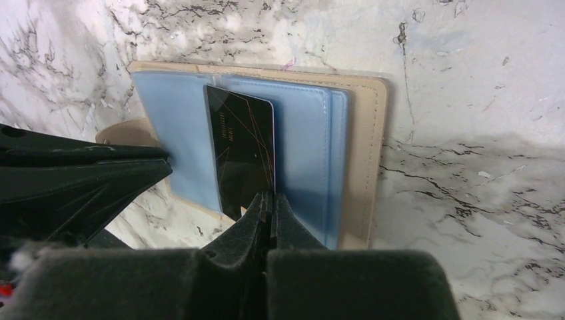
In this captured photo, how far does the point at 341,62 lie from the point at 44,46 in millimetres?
282

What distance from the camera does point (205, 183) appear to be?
19.4 centimetres

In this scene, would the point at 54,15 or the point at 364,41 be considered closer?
the point at 364,41

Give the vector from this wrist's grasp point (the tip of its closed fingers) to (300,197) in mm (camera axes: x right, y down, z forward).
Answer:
(14, 0, 2)

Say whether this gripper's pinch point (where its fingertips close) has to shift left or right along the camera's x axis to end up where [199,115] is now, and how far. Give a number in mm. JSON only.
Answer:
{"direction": "left", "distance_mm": 45}

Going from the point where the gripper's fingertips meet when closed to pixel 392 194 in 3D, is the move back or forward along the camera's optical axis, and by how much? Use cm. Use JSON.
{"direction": "back", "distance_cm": 2.2}

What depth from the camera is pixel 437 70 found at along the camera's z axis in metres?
0.100

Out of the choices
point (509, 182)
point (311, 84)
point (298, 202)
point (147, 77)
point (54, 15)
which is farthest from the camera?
point (54, 15)

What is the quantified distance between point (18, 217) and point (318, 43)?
18.0 centimetres

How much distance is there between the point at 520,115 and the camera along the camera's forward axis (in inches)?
3.63

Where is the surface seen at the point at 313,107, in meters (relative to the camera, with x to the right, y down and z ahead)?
(0.013, -0.024, 0.127)

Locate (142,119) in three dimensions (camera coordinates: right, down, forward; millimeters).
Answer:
(-105, -32, 213)

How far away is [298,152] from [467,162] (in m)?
0.070

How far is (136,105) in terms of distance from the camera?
0.692 ft

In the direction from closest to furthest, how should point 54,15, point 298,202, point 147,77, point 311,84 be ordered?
1. point 311,84
2. point 298,202
3. point 147,77
4. point 54,15

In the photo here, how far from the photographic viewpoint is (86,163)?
17.0cm

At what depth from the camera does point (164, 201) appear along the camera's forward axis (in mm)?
244

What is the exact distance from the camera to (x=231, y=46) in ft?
0.473

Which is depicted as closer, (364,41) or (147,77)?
(364,41)

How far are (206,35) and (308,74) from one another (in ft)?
0.204

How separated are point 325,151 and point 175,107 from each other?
10.3 cm

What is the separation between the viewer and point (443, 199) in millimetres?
116

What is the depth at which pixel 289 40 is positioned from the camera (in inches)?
4.96

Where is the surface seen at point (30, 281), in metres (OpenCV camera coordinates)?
(-0.028, 0.013, 0.032)

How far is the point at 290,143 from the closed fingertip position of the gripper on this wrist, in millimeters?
30

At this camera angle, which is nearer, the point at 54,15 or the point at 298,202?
the point at 298,202

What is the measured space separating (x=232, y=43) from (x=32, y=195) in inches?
4.94
